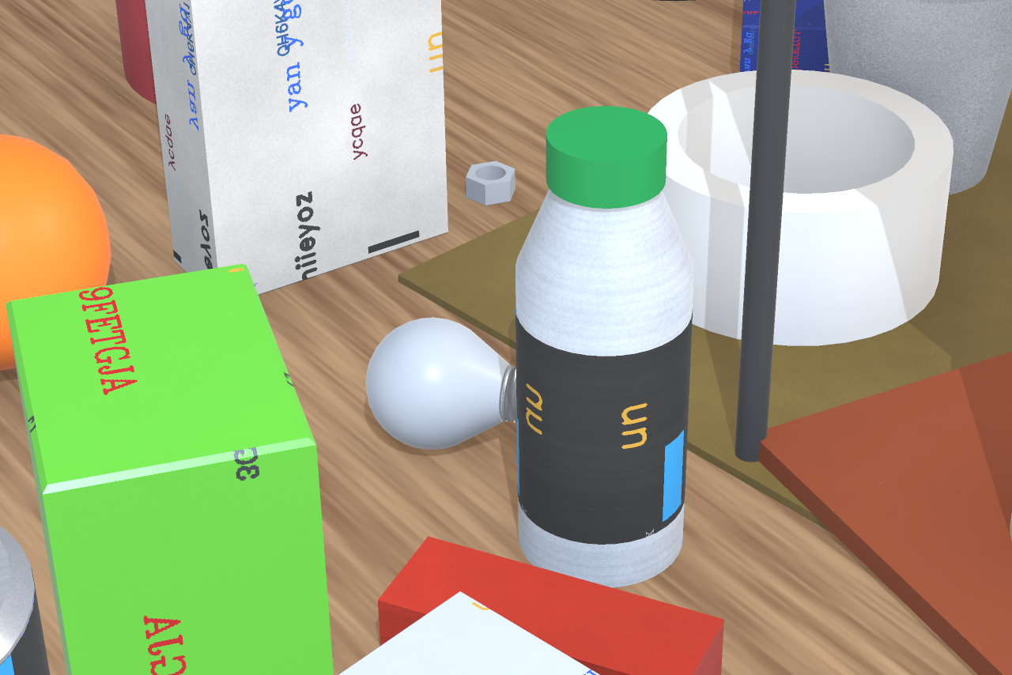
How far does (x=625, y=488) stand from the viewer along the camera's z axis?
1.817ft

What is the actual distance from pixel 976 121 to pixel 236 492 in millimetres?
506

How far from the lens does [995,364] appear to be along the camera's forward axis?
25.30 inches

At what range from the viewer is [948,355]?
660 mm

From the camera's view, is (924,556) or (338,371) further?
(338,371)

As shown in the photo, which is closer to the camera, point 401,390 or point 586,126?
point 586,126

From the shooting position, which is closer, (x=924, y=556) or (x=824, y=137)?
(x=924, y=556)

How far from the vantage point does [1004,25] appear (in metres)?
0.706

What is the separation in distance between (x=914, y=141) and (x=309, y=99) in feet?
0.639

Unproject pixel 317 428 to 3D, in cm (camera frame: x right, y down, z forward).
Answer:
(-5.7, 2.7, 63.6)

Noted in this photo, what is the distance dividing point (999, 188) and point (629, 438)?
0.861ft

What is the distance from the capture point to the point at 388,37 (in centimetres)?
68.2

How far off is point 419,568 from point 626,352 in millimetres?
79

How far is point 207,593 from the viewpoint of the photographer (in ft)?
0.918

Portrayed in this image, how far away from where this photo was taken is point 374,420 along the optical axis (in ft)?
2.096

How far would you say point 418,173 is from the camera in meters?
0.714

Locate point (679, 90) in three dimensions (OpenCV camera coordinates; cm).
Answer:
(5.8, -8.3, 71.1)
